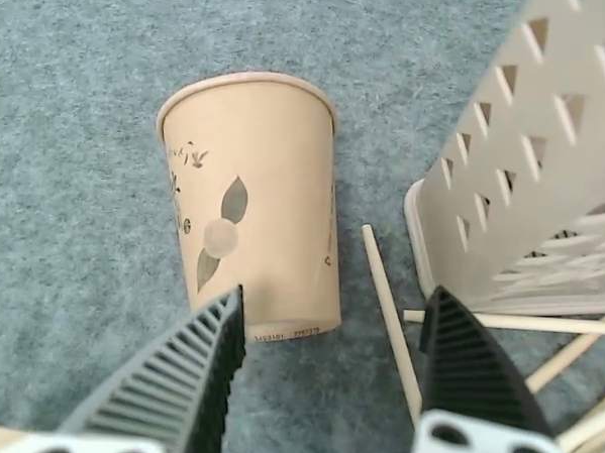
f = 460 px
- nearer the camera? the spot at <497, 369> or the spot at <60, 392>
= spot at <497, 369>
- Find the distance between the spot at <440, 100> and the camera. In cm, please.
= 24.4
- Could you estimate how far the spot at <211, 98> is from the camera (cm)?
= 15.8
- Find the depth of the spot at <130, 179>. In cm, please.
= 21.7
